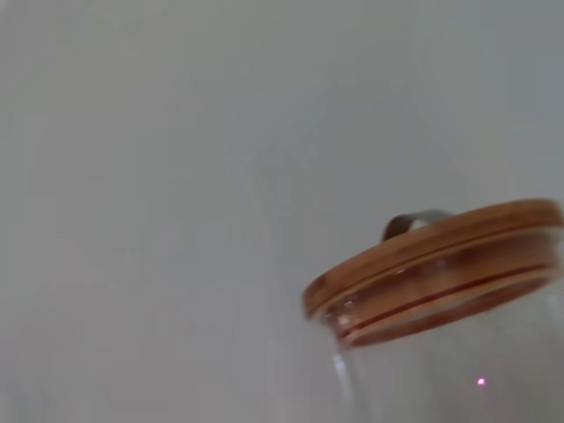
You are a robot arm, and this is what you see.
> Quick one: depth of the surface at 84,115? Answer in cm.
54.0 centimetres
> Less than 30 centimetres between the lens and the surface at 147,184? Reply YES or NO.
NO
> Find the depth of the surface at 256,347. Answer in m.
0.423 metres
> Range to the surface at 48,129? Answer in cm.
54.3 centimetres
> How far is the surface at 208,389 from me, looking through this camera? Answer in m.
0.422 metres
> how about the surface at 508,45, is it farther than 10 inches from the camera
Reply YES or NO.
YES
